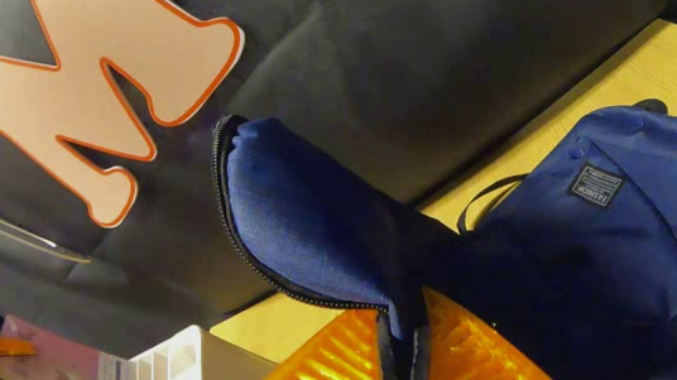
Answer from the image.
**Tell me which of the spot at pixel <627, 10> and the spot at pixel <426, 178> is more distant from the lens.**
the spot at pixel <426, 178>

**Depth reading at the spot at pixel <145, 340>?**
76.0 cm

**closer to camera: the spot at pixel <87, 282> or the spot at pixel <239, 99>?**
the spot at pixel <239, 99>

